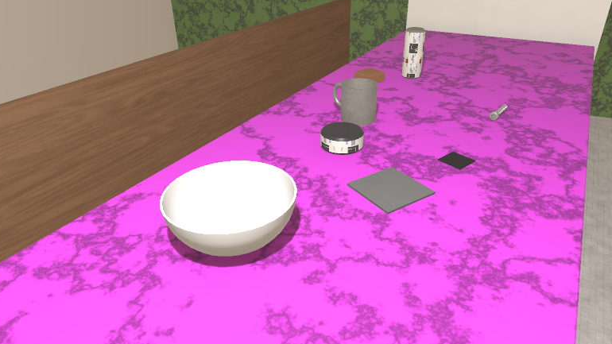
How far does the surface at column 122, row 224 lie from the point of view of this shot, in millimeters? roughly 659 millimeters
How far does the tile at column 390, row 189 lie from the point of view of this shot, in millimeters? roughly 724 millimeters
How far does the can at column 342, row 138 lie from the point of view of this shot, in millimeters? roughly 824 millimeters
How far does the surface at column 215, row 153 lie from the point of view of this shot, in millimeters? roughly 854 millimeters
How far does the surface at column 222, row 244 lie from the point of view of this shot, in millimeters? roughly 528 millimeters
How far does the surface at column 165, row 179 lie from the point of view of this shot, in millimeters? roughly 771 millimeters
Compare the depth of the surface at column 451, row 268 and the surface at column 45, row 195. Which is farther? the surface at column 45, row 195
